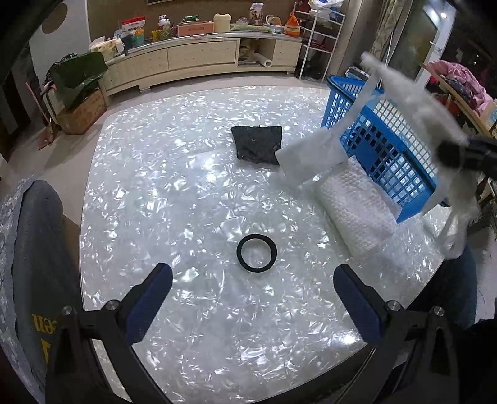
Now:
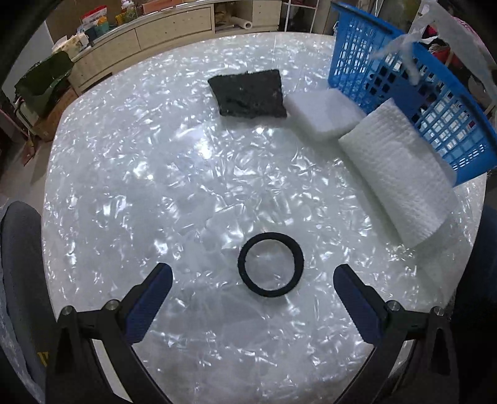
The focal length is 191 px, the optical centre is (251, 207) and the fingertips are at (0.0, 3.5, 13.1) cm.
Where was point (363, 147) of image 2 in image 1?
[327, 189]
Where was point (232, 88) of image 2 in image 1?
[247, 138]
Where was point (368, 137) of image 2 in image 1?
[331, 183]
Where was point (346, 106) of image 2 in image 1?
[320, 161]
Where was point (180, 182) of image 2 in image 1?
[207, 197]
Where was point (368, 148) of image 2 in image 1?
[329, 190]
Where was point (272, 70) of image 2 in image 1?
[277, 127]
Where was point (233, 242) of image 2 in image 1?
[235, 237]
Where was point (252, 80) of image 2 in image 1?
[261, 133]
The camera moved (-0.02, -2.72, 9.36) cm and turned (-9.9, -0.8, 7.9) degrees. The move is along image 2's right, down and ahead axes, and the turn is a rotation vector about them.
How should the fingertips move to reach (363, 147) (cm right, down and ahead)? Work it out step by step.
Match in image 1: (327, 189)
Lens distortion: too large to triangulate
Estimated depth ≈ 14.2 cm
Right of the camera ≈ 10.1 cm
Down from the camera ≈ -5.4 cm
From the fingertips = (right, down, depth) − fingertips = (10.1, -5.4, 14.2) − (0.0, 3.5, 13.1) = (10.1, -8.9, 1.1) cm
Between the fingers? no
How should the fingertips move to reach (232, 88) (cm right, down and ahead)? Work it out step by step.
Match in image 1: (247, 138)
Lens distortion: too large to triangulate
Estimated depth ≈ 18.7 cm
Right of the camera ≈ -2.1 cm
Down from the camera ≈ -13.7 cm
From the fingertips = (right, down, depth) − fingertips = (-2.1, -13.7, 18.7) − (0.0, 3.5, 13.1) = (-2.1, -17.2, 5.6) cm
Between the fingers? no
